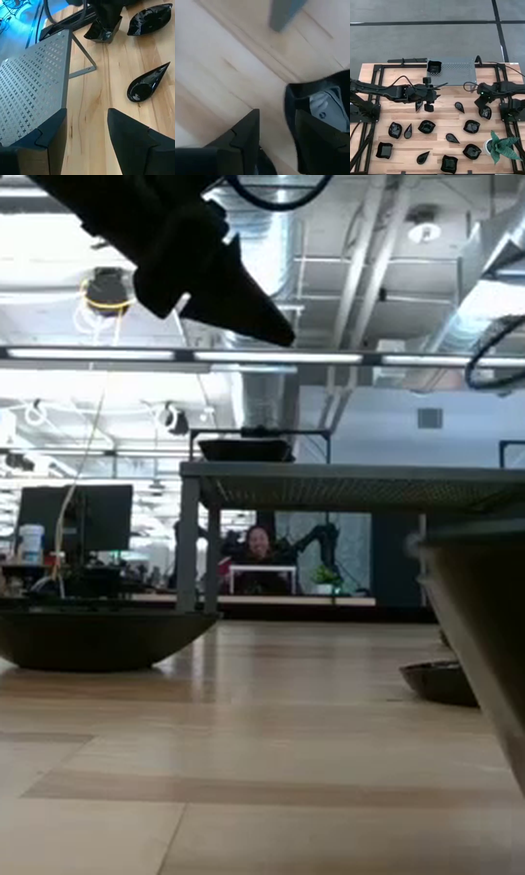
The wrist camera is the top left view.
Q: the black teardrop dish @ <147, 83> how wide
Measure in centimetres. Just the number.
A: 3.6
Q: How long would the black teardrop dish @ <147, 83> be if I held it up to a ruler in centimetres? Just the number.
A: 7.9
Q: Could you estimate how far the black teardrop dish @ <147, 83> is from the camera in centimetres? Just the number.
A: 30.0
